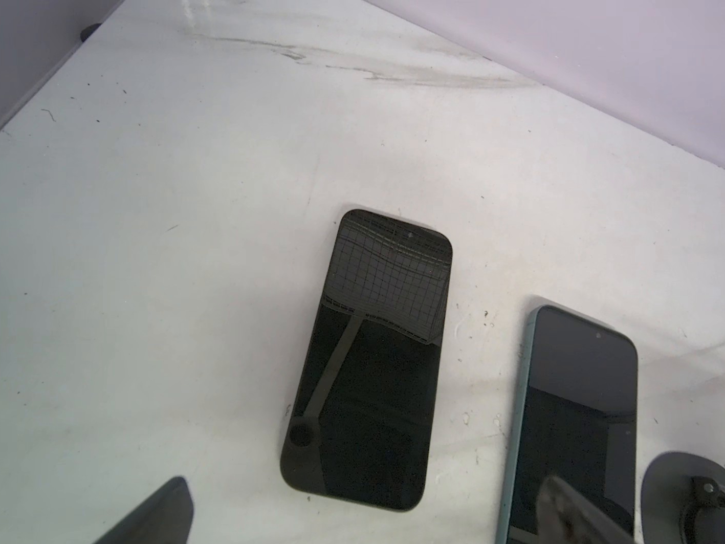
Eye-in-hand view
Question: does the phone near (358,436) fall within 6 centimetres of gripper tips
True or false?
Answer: false

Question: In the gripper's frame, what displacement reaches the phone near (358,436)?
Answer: 0.3 centimetres to the left, 4.7 centimetres down, 6.7 centimetres forward

